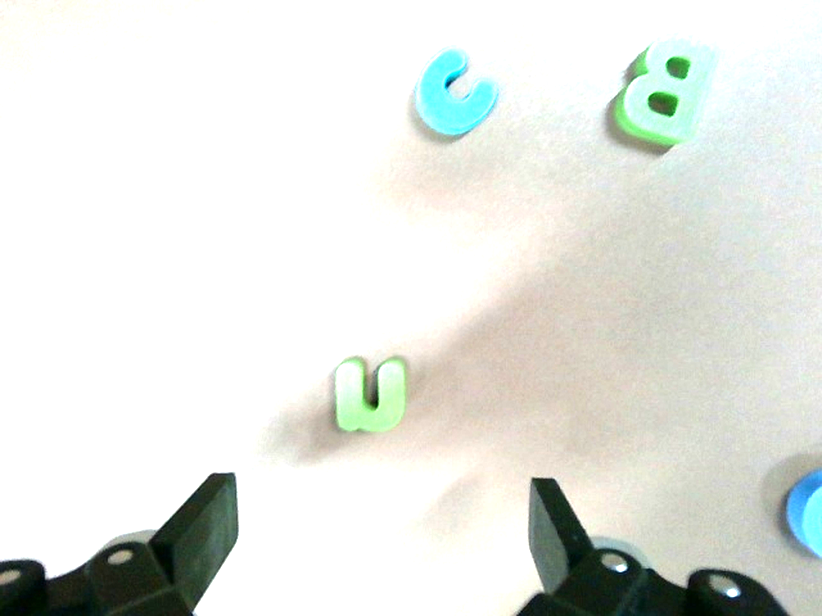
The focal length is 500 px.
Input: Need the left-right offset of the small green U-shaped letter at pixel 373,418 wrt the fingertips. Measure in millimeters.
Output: 4 millimetres to the left, approximately.
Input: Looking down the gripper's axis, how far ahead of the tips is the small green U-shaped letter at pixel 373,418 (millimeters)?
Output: Estimated 11 millimetres.
